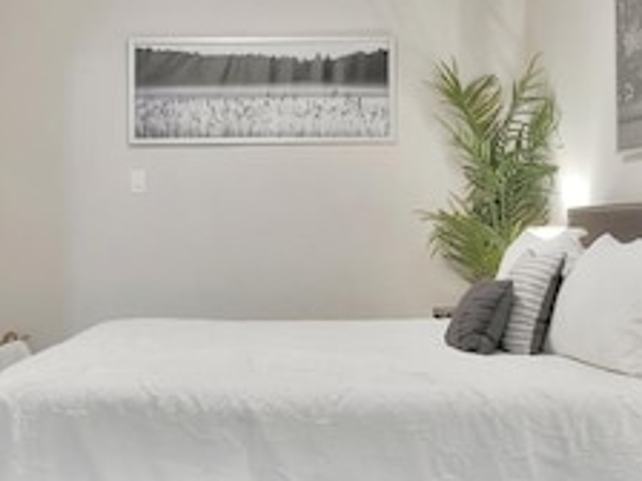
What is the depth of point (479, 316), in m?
2.910
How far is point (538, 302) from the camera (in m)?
2.896
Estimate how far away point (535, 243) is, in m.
3.433
